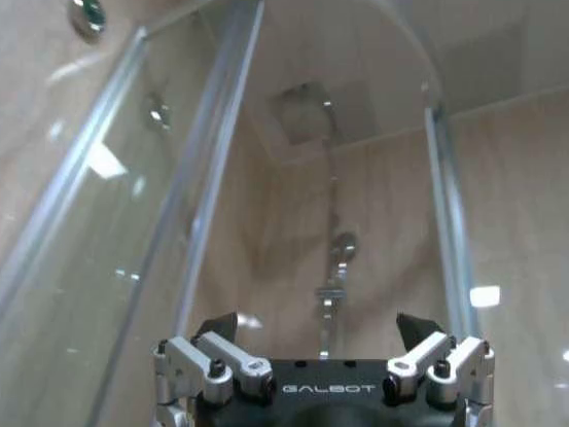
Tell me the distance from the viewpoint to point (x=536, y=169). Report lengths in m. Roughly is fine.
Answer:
1.20 m.
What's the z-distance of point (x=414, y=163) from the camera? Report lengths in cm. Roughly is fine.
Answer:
Maybe 142 cm.
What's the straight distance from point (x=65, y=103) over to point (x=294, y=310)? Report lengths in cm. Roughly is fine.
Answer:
I get 93 cm.
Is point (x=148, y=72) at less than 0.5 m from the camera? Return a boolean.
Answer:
False
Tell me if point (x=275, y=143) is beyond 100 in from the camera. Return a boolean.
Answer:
False
